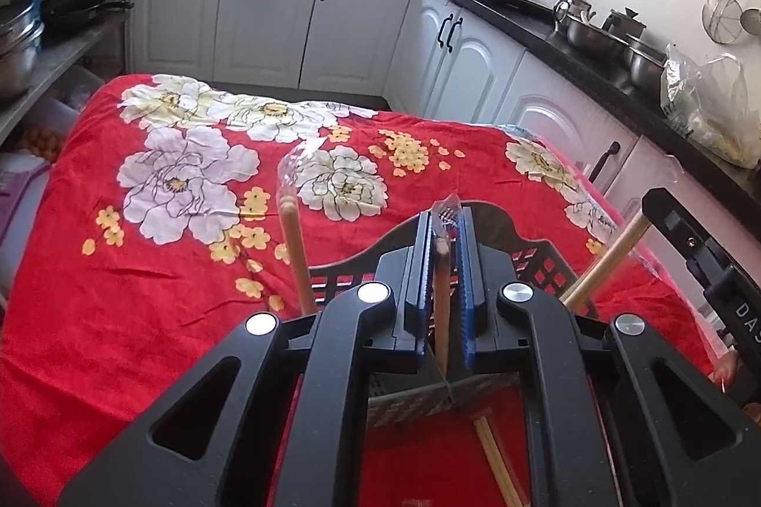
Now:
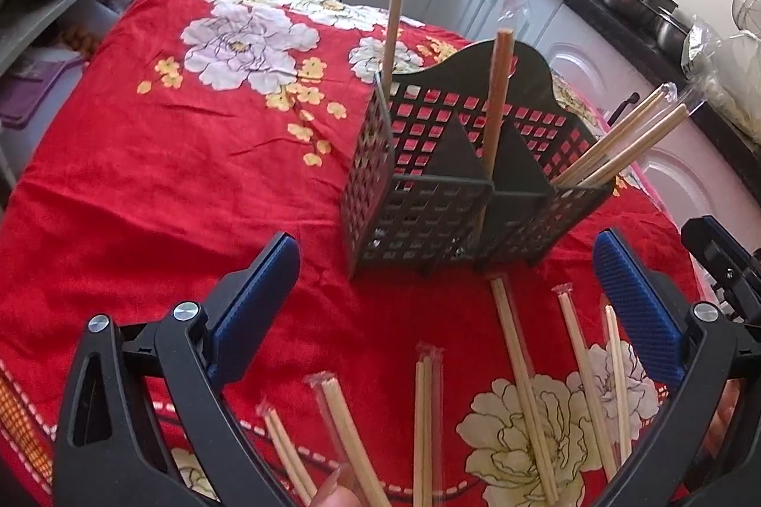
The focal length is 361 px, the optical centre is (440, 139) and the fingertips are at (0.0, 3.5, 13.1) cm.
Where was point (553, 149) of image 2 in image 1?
[527, 279]
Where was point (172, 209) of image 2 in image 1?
[138, 395]
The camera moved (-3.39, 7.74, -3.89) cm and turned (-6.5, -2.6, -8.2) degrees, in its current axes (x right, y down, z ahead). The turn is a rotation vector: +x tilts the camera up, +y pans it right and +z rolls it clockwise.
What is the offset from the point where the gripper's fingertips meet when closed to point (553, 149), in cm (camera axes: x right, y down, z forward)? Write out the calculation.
Same point in image 1: (527, 279)
Lens distortion: too large to triangulate
Estimated depth ≈ 30.1 cm
Right of the camera ≈ 9.7 cm
Down from the camera ≈ 0.9 cm
From the fingertips = (right, down, depth) - fingertips = (9.7, 0.9, 30.1) - (0.0, 3.5, 13.1) = (9.7, -2.6, 17.0) cm
Between the fingers? no
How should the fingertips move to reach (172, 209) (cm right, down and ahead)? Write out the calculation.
Same point in image 1: (138, 395)
Lens distortion: too large to triangulate
Estimated depth ≈ 19.2 cm
Right of the camera ≈ -18.3 cm
Down from the camera ≈ 4.8 cm
From the fingertips = (right, down, depth) - fingertips = (-18.3, 4.8, 19.2) - (0.0, 3.5, 13.1) = (-18.3, 1.3, 6.1) cm
Between the fingers? no
